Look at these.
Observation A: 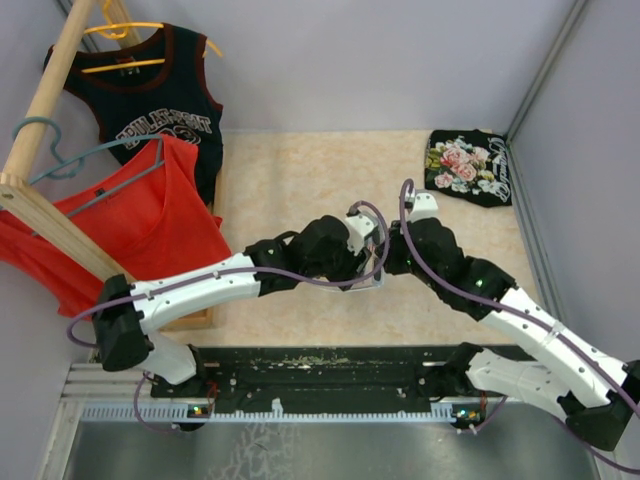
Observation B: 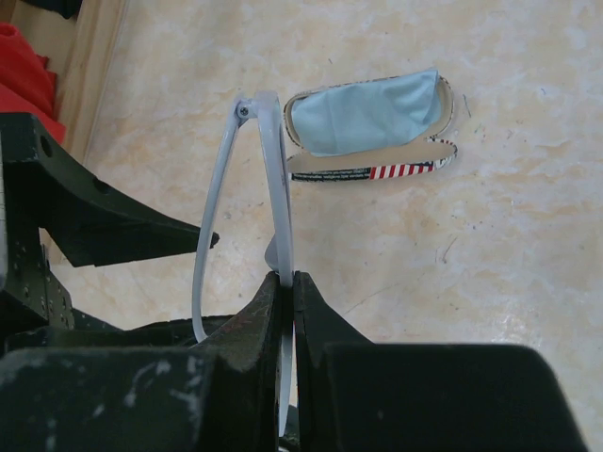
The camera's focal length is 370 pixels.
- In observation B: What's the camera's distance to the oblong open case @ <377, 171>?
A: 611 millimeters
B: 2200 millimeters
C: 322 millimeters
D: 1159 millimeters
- C
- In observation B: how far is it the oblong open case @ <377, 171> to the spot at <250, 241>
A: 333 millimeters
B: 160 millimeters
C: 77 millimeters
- B
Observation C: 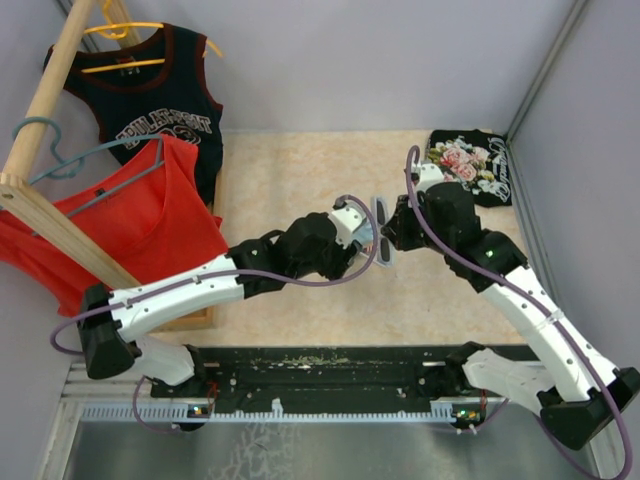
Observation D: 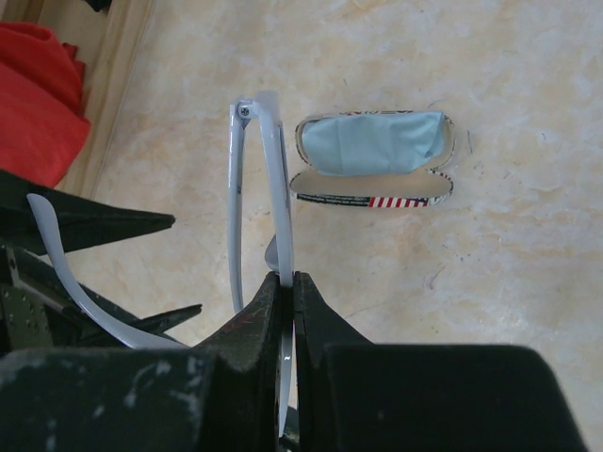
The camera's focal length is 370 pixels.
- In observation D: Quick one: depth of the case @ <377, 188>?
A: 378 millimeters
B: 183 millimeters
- A
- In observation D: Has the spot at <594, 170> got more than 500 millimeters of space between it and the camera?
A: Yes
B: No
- B
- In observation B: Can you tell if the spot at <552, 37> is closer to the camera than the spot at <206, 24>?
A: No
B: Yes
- B
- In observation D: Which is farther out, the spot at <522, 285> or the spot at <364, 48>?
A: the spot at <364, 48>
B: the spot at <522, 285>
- A
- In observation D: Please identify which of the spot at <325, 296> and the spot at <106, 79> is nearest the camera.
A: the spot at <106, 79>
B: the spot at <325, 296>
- B
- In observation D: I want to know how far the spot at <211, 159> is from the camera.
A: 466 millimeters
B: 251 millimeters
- A
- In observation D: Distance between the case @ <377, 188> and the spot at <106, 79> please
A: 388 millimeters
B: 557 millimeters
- A
